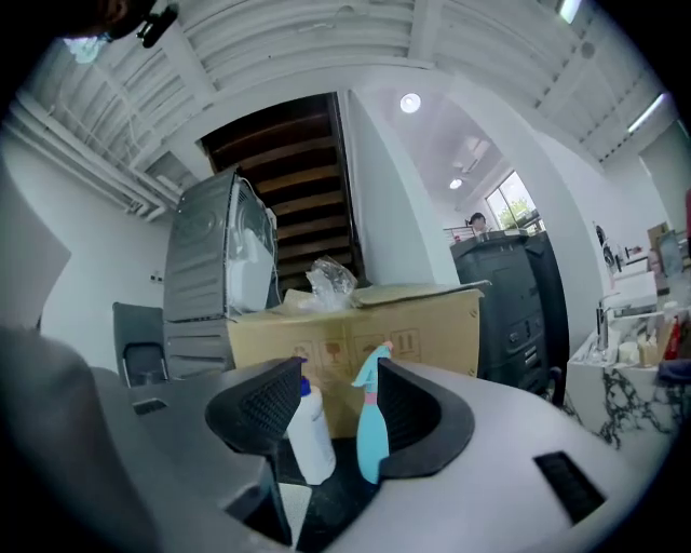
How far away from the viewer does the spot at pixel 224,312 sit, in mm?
The spot at pixel 224,312 is at a depth of 580mm.
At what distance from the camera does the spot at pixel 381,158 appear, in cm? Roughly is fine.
From where the picture was taken, the spot at pixel 381,158 is about 74cm away.
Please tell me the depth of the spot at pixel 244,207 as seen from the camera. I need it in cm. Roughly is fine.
Along the camera's viewing axis, the spot at pixel 244,207 is 80cm out.
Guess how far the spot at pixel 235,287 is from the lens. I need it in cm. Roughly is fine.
The camera sees the spot at pixel 235,287 at a depth of 64cm.
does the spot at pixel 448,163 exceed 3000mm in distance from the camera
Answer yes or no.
no
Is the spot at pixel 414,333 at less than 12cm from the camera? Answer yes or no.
no
